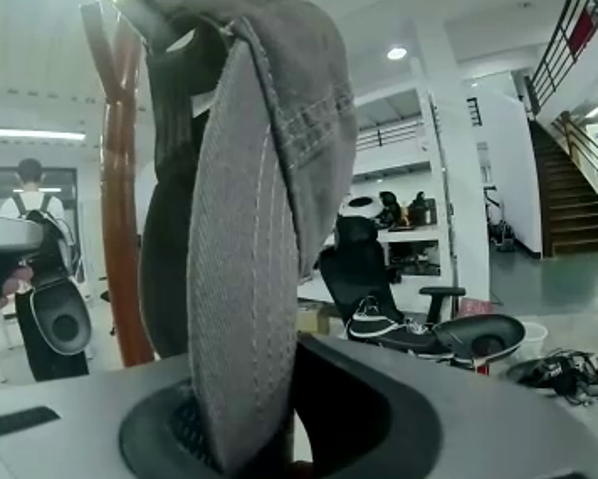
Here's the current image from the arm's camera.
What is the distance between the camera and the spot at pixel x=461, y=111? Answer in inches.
56.3 in

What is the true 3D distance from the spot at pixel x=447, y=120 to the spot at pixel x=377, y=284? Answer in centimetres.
121.0 cm

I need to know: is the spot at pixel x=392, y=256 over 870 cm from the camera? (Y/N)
N

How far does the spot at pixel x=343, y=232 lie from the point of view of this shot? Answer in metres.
1.191 m

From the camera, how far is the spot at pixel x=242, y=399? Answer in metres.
0.077 m

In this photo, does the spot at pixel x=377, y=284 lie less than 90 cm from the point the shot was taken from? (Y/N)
N

